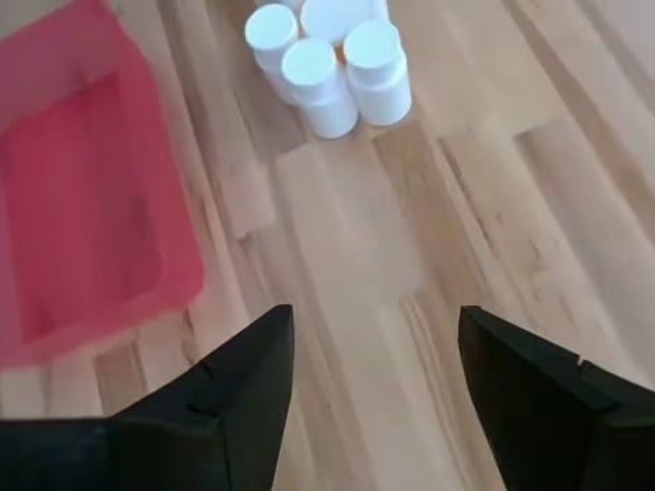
Question: For this image, determine the depth of the surface at <292, 30>. In cm, please. Return JSON.
Answer: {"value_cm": 28.8}

Question: For the surface at <169, 97> and the surface at <509, 56>, which is farther from the camera? Return JSON.
Answer: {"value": "surface at <169, 97>"}

Question: Which of these is closer to the viewer: the surface at <240, 343> or the surface at <128, 124>? Return JSON.
Answer: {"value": "surface at <240, 343>"}

Question: Quick one: depth of the surface at <412, 201>? In cm, please. Return JSON.
Answer: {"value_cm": 31.3}

Question: Estimate how far from the lens the surface at <57, 156> is. In cm, please. Return JSON.
Answer: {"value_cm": 40.4}

Question: If I drew a straight line from the surface at <128, 124> to the surface at <292, 30>, how long would it be? In cm, please. Return JSON.
Answer: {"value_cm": 18.9}

